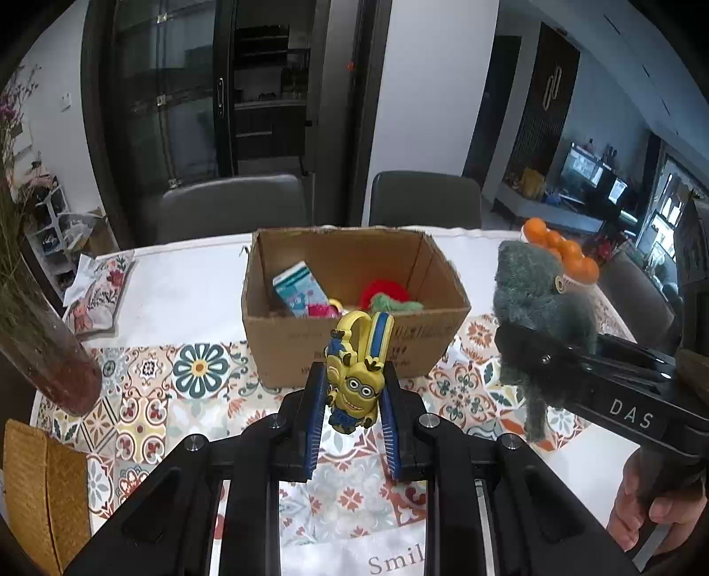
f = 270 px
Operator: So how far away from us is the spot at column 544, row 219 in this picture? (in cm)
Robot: 224.9 cm
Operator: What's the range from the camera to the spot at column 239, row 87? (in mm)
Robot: 2338 mm
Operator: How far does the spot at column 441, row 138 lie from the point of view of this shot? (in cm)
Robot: 124.9 cm
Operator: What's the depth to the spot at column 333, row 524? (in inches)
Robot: 9.0 in
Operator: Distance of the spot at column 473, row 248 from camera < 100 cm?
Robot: yes
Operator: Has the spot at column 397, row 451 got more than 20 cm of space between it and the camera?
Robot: no
